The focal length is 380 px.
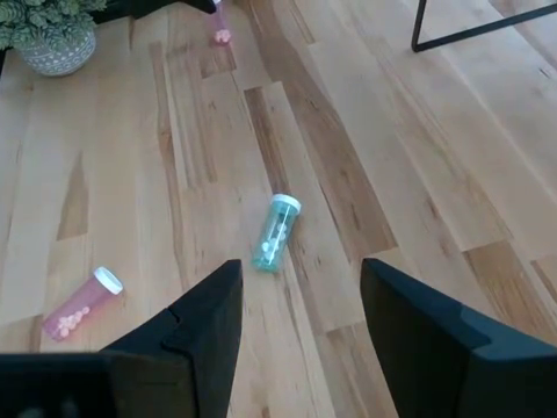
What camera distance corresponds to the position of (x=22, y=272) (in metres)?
0.341

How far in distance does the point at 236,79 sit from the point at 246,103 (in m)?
0.045

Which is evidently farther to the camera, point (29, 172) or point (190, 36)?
point (190, 36)

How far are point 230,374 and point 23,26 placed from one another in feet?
1.559

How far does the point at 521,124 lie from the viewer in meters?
0.357

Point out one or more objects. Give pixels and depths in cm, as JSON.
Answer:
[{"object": "green bottle", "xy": [275, 231], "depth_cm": 31.9}]

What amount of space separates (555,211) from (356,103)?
0.203 meters

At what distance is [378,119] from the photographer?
0.382 m

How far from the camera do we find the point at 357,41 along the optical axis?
44.6cm

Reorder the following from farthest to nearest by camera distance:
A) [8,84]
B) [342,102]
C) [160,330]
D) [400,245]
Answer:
[8,84] > [342,102] > [400,245] > [160,330]

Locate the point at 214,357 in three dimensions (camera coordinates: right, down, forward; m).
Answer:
(-0.012, 0.028, 0.072)

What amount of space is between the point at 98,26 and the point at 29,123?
0.619 feet

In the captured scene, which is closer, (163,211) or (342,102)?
(163,211)

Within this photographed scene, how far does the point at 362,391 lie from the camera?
261mm

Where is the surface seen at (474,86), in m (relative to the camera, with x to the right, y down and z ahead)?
(0.201, -0.126, 0.388)

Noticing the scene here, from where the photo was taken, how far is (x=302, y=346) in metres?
0.281

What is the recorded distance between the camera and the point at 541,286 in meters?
0.282

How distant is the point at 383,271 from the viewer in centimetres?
9.6
